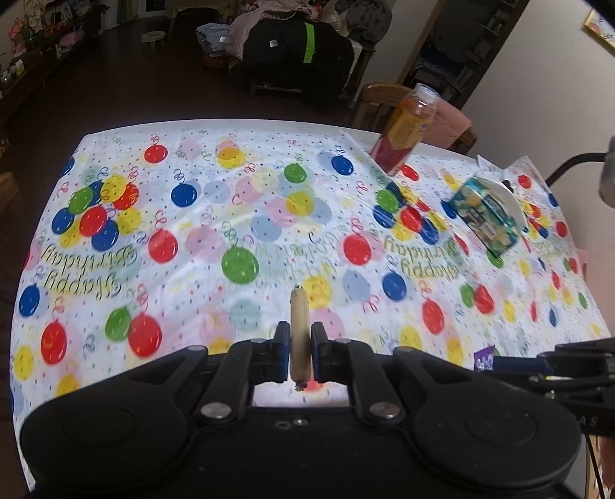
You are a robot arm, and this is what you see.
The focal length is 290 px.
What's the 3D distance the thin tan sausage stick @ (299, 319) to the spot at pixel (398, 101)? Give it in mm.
884
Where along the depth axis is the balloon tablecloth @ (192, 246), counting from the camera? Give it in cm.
34.2
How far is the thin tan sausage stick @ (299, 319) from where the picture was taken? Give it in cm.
15.3
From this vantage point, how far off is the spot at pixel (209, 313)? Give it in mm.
307
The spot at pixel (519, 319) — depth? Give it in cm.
42.6
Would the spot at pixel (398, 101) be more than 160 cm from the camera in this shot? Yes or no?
No.
